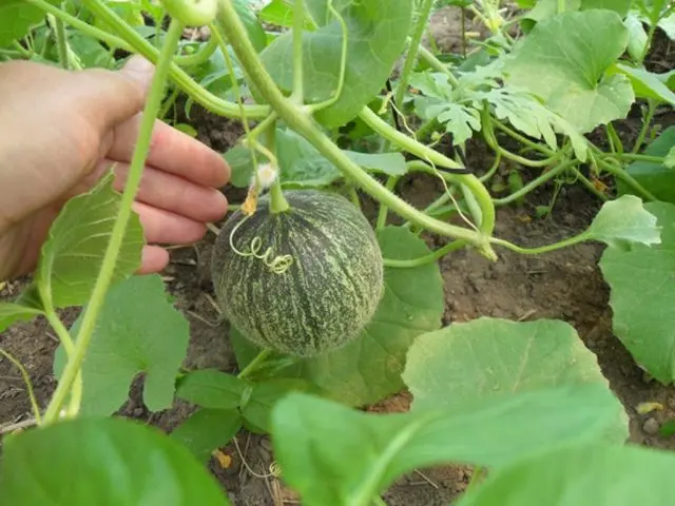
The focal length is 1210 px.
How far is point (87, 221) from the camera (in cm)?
60.8
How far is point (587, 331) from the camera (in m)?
0.92
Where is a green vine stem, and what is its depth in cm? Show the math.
Position in the image: (119, 225)
Edges: (53, 421), (179, 22)
Size in the image = √((179 - 53)² + (421 - 22)²) = 418 px
Physical size ≈ 19.2 cm
Distance from the camera = focal length × physical size / size in the image = 1210 × 19.2 / 418 = 55.6 cm
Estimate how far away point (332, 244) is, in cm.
74.7
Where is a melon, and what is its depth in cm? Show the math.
Position in the image: (302, 276)
Edges: (213, 283), (382, 266)
Size in the image = √((382 - 213)² + (283 - 266)²) = 170 px
Physical size ≈ 10.5 cm
Distance from the camera = focal length × physical size / size in the image = 1210 × 10.5 / 170 = 74.7 cm
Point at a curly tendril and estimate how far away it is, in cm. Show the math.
Position in the image: (266, 256)
Edges: (231, 232), (288, 269)
Size in the image = √((288 - 231)² + (269 - 232)²) = 68 px
Physical size ≈ 4.2 cm
Distance from the camera = focal length × physical size / size in the image = 1210 × 4.2 / 68 = 74.7 cm
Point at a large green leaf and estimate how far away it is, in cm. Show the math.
Position in the image: (502, 364)
Edges: (407, 362), (599, 368)
Size in the image = √((599 - 407)² + (368 - 362)²) = 192 px
Physical size ≈ 10.7 cm
Distance from the camera = focal length × physical size / size in the image = 1210 × 10.7 / 192 = 67.4 cm
